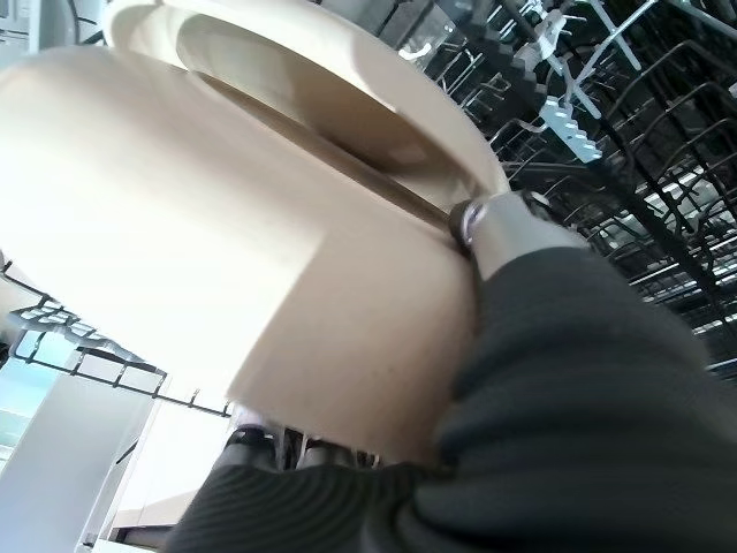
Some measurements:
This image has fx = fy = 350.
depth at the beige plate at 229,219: 7.0 centimeters
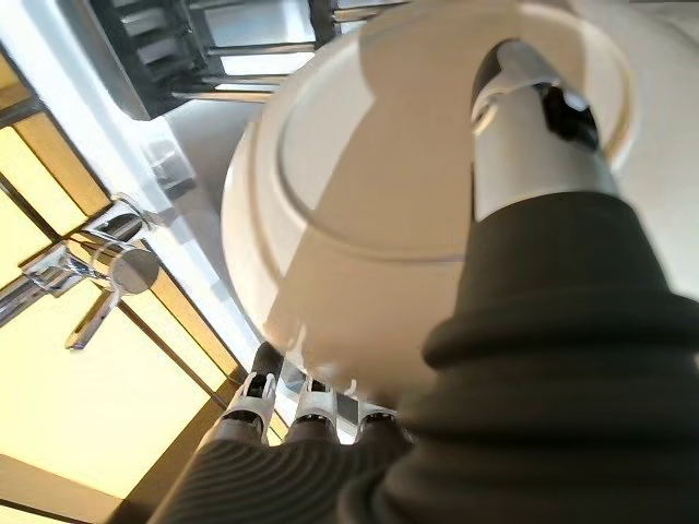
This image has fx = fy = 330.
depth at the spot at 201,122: 27.6 centimeters
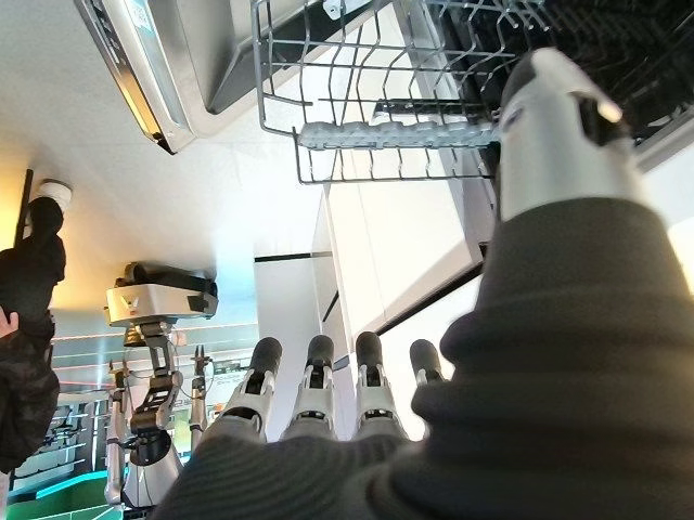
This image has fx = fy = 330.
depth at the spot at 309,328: 194.6 centimeters
